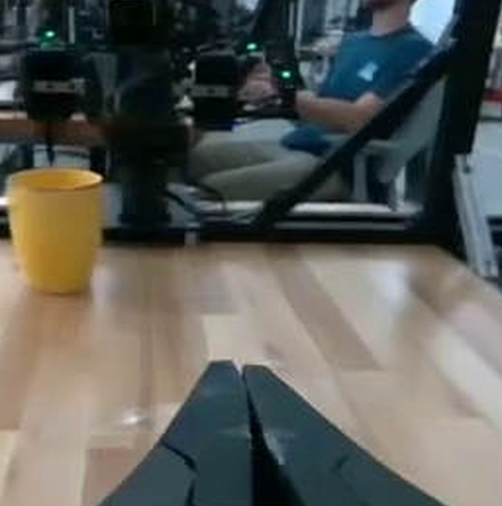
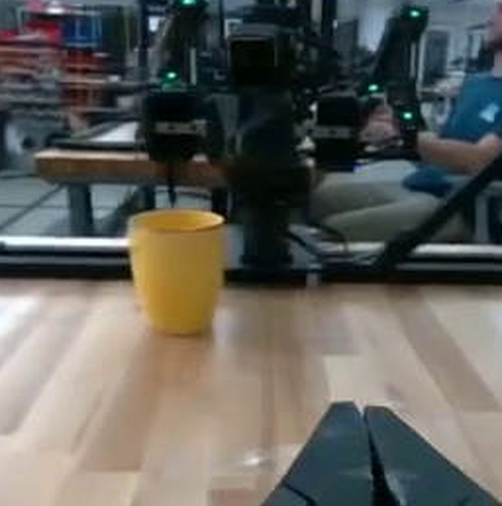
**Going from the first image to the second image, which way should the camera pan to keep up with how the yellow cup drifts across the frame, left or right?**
right

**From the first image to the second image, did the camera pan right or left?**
left

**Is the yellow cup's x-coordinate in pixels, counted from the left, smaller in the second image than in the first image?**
no

